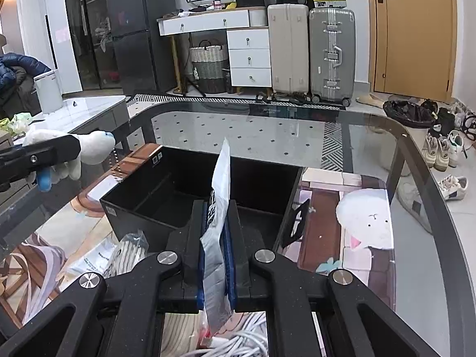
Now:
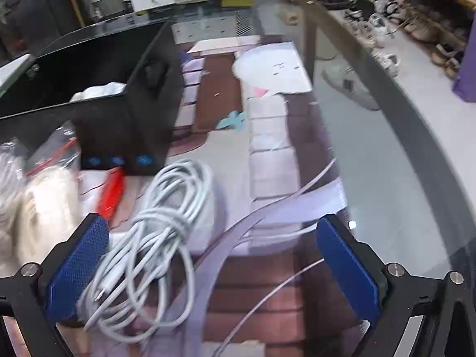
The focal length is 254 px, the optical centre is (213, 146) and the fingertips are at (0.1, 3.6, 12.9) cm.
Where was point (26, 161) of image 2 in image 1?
[147, 253]
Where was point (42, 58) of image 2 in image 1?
[166, 147]
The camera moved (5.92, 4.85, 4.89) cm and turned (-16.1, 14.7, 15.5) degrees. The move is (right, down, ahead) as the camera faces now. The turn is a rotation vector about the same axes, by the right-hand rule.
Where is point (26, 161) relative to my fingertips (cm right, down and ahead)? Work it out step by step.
Match in image 1: (147, 253)
Lens distortion: too large to triangulate
Depth by eye ≈ 16.1 cm
Right of the camera ≈ -14.9 cm
Down from the camera ≈ 1.1 cm
Offset = (right, down, depth) − fingertips = (-14.9, 1.1, 16.1) − (0.1, 3.6, 12.9) = (-15.0, -2.5, 3.2) cm
Between the fingers? no
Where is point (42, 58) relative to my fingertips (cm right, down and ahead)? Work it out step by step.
Match in image 1: (166, 147)
Lens distortion: too large to triangulate
Depth by eye ≈ 23.4 cm
Right of the camera ≈ -20.1 cm
Down from the camera ≈ -10.4 cm
Offset = (right, down, depth) − fingertips = (-20.1, -10.4, 23.4) − (0.1, 3.6, 12.9) = (-20.2, -14.0, 10.5) cm
Between the fingers? no
